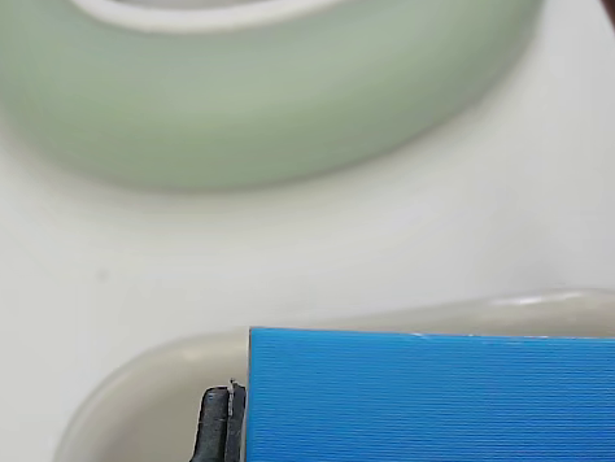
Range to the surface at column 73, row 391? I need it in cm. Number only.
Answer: 33.0
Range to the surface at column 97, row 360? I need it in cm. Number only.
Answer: 33.7
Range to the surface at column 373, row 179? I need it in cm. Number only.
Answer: 37.2
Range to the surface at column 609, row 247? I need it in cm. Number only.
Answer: 33.6
